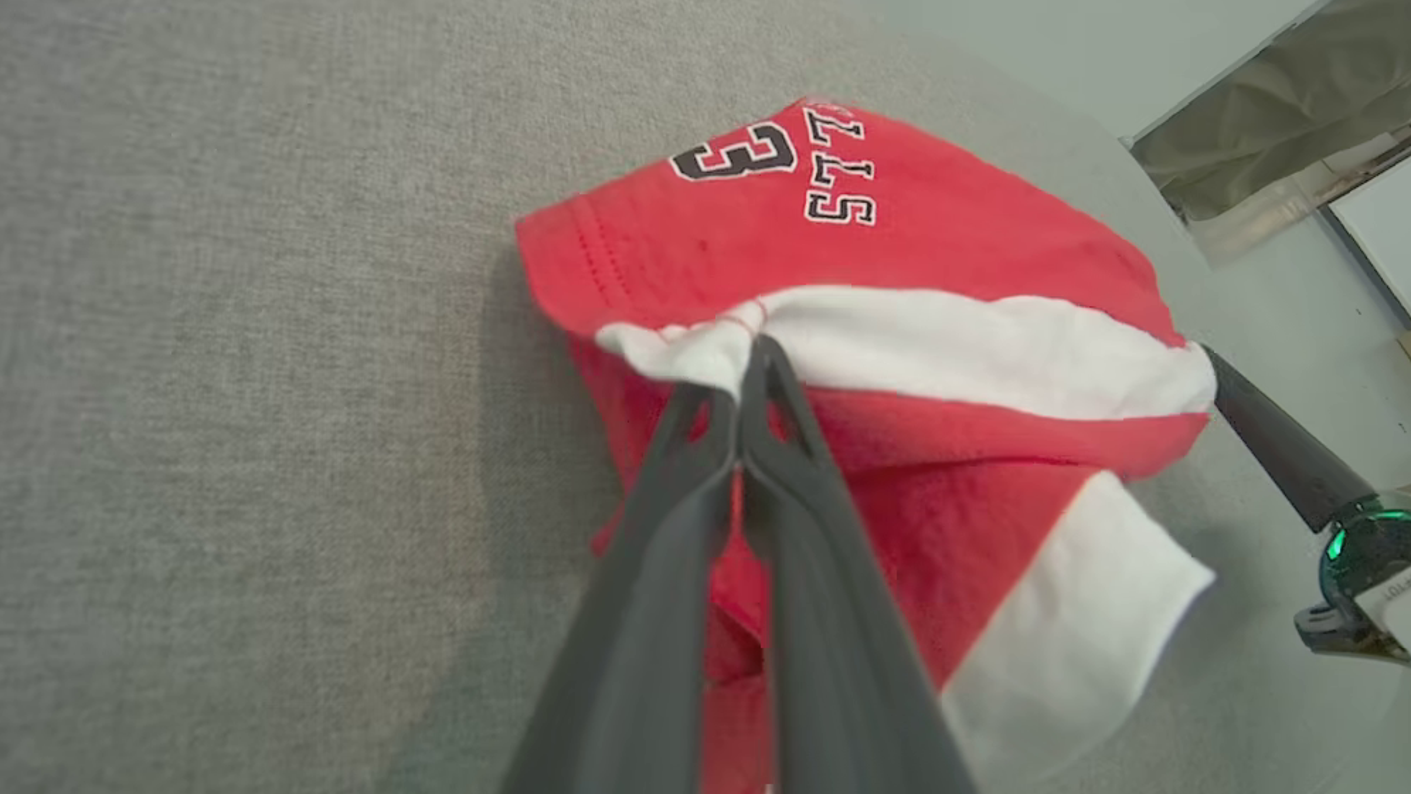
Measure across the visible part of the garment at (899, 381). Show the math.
Actual size: about 13.3 cm
Opposite edges: (642, 168), (1180, 614)
Size in pixels = sqrt((1180 - 642)^2 + (614 - 168)^2) = 699 px
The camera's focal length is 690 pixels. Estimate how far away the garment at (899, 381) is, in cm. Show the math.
Depth = focal length * actual size / size in pixels = 690 * 13.3 / 699 = 13.1 cm
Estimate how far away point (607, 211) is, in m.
0.152
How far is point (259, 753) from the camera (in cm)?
10.8
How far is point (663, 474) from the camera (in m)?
0.077
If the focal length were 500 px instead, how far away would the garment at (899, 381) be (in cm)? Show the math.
Depth = focal length * actual size / size in pixels = 500 * 13.3 / 699 = 9.5 cm
